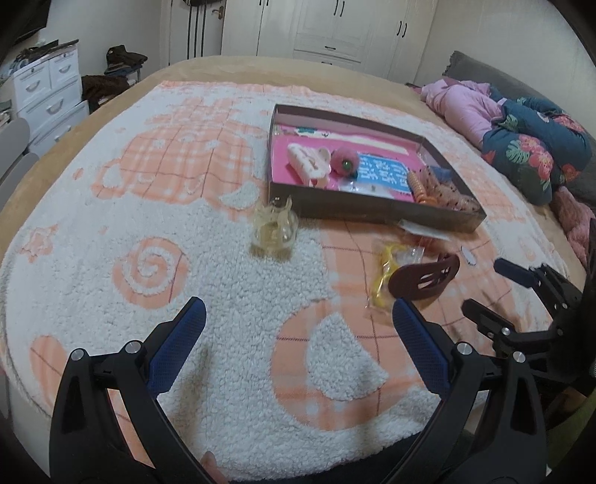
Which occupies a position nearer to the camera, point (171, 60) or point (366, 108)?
point (366, 108)

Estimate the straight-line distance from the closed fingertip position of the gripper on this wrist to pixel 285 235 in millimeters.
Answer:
62

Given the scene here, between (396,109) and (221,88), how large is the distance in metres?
0.584

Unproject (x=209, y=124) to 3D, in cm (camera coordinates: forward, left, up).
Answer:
(32.8, 14.6, 18.6)

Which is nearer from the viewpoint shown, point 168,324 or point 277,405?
point 168,324

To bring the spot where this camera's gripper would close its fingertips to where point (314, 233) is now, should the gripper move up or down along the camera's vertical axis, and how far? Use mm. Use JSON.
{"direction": "up", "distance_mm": 38}

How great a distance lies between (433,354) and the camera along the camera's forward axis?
2.61 inches

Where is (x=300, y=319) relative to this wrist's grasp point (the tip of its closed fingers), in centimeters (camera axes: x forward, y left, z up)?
(2.4, -0.2, -2.3)

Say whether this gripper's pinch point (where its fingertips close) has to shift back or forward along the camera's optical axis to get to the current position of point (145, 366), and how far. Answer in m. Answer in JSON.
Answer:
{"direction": "back", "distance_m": 0.073}

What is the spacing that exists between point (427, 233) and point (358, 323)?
128 mm

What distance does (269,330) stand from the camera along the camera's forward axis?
0.476 feet

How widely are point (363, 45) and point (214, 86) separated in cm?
245.7

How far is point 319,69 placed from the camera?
1024mm

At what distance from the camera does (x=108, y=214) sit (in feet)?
0.594

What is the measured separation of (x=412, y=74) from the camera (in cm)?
212.1

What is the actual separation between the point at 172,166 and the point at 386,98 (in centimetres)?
88.2

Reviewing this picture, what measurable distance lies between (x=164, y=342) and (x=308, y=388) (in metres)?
0.098

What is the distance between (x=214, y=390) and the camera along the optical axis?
0.112 metres

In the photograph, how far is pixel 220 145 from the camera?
0.284 m

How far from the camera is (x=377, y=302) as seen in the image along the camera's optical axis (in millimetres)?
172

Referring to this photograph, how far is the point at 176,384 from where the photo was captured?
0.108m

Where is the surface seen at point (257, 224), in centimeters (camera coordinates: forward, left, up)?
(18.0, 3.2, 1.0)

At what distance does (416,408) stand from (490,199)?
0.463 metres

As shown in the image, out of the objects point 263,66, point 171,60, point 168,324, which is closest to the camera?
point 168,324

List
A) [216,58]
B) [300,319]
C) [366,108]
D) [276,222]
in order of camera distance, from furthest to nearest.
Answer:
[216,58] > [366,108] > [276,222] > [300,319]

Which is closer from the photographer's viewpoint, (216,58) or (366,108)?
(366,108)

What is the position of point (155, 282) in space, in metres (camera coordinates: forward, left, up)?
(0.150, 0.109, -0.035)
